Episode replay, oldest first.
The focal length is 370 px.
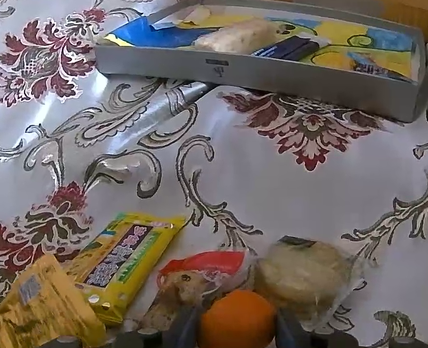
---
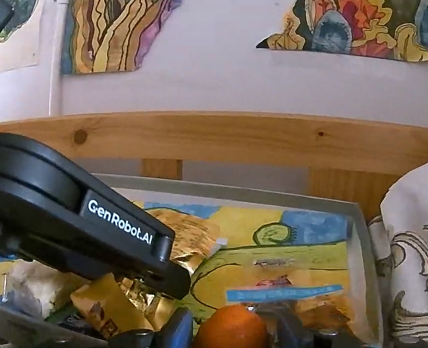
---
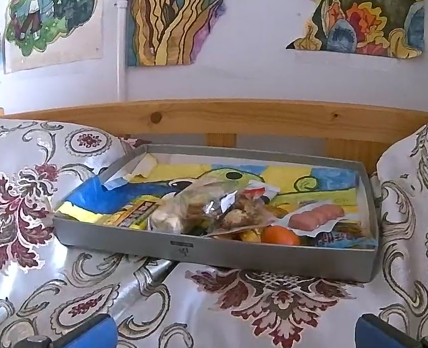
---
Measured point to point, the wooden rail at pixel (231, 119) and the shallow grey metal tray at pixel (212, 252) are 282mm apart.
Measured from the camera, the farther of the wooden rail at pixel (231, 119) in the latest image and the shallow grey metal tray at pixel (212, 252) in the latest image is the wooden rail.
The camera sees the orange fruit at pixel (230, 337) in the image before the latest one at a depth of 133mm.
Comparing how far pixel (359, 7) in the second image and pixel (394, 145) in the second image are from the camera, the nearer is pixel (394, 145) in the second image.
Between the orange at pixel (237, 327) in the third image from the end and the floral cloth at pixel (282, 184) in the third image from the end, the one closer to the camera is the orange.
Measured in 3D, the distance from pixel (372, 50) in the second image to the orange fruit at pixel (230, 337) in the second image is 405mm.
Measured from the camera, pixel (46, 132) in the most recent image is 520mm away.
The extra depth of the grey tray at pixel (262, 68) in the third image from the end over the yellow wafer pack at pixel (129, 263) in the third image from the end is 106mm.
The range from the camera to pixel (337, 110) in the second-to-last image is 431mm.
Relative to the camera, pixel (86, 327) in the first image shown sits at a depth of 143mm.
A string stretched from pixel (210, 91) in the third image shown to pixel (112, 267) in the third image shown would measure 368mm.
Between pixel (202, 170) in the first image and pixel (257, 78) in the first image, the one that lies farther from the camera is pixel (257, 78) in the first image.
